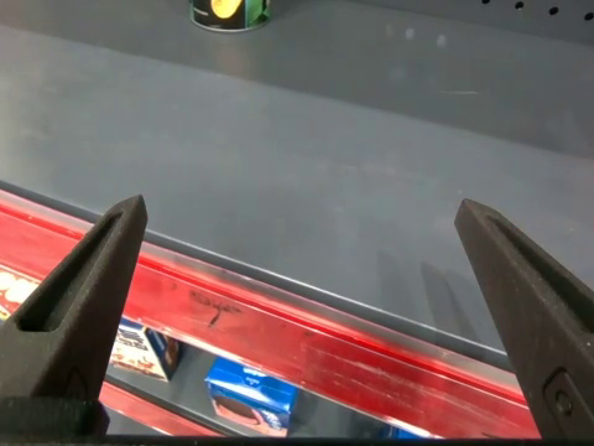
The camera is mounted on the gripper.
distance from camera to the surface at (475, 356): 166 millimeters
distance from camera to the surface at (166, 29): 315 millimeters
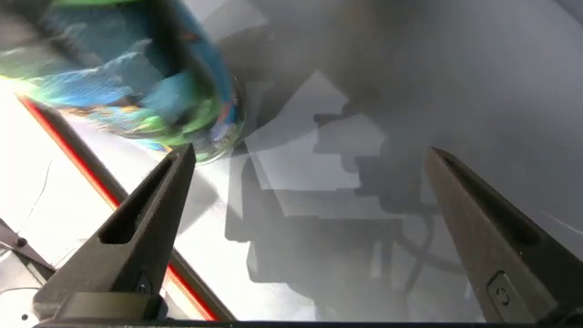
distance from camera to the surface at (200, 279): 179 millimeters
distance from camera to the surface at (279, 21): 214 millimeters
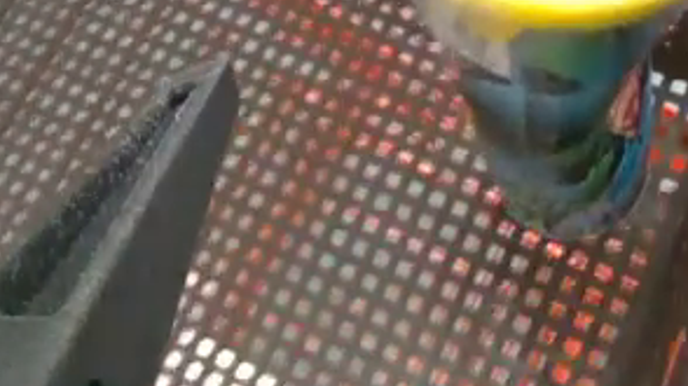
distance from camera to the surface at (420, 207): 347 millimeters
distance from camera to the surface at (579, 281): 321 millimeters
